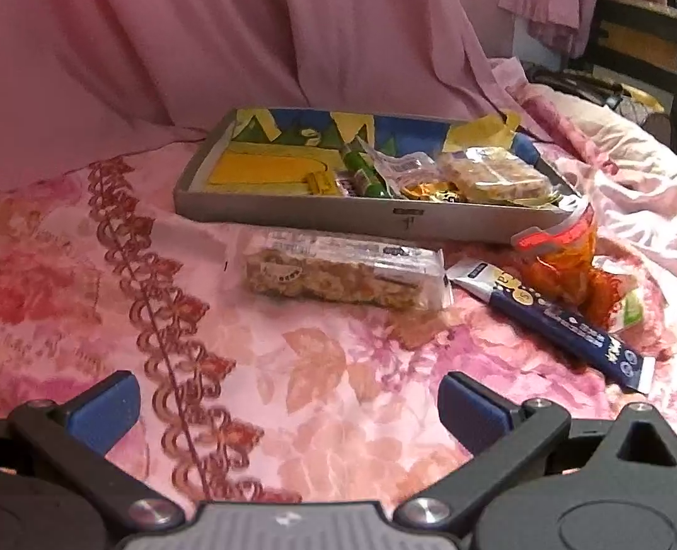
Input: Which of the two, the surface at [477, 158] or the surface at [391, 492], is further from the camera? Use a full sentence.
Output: Of the surface at [477, 158] and the surface at [391, 492], the one sitting further away is the surface at [477, 158].
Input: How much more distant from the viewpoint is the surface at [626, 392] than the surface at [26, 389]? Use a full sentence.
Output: How much farther the surface at [626, 392] is than the surface at [26, 389] from the camera: 6.5 centimetres.
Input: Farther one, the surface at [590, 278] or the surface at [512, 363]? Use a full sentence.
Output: Measured from the camera, the farther of the surface at [590, 278] and the surface at [512, 363] is the surface at [590, 278].
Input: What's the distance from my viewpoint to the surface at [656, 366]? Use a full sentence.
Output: The surface at [656, 366] lies at roughly 28.4 centimetres from the camera.
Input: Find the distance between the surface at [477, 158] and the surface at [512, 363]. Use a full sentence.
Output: Measured in 3D, the distance from the surface at [477, 158] to the surface at [512, 363] is 21.3 centimetres.
